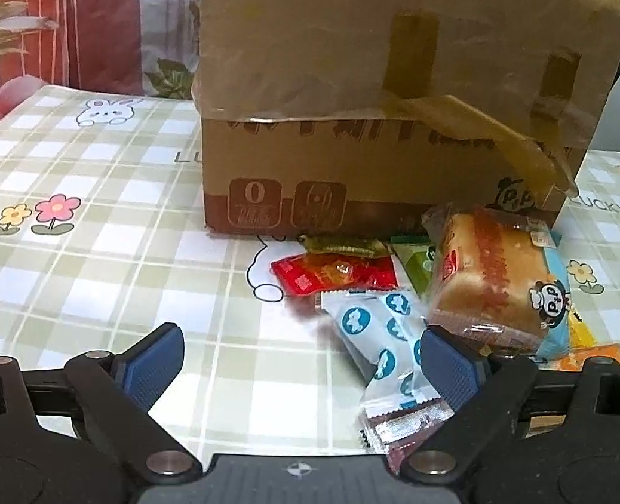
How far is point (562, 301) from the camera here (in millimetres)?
226

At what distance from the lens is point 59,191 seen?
34.5cm

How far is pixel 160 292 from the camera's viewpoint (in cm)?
28.1

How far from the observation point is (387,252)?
0.312m

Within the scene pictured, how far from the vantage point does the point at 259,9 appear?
215mm

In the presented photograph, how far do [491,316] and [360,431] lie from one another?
0.308ft

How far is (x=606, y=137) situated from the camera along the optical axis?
1.011 metres

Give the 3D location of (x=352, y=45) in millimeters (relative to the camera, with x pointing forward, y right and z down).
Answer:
(233, 24, -116)

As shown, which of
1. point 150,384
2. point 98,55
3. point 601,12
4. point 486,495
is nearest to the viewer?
point 486,495

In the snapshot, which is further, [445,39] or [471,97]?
[471,97]

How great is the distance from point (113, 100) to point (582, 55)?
50.0 centimetres

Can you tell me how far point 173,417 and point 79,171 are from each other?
265 mm

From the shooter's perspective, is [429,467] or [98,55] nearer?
[429,467]

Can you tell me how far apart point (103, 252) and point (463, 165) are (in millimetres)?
264

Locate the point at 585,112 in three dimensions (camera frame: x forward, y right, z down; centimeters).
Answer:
(27.3, 20.5, -10.0)

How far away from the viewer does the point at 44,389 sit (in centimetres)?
8.3

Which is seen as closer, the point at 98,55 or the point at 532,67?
the point at 532,67

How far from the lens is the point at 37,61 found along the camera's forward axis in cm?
49.3

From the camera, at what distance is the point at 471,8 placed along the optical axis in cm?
21.9

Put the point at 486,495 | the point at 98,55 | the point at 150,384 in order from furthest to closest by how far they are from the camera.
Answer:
the point at 98,55, the point at 150,384, the point at 486,495

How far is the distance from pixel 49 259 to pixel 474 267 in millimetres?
285

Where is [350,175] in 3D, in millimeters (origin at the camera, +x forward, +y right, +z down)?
(295, 27, -51)

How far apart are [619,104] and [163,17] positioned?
3.675ft
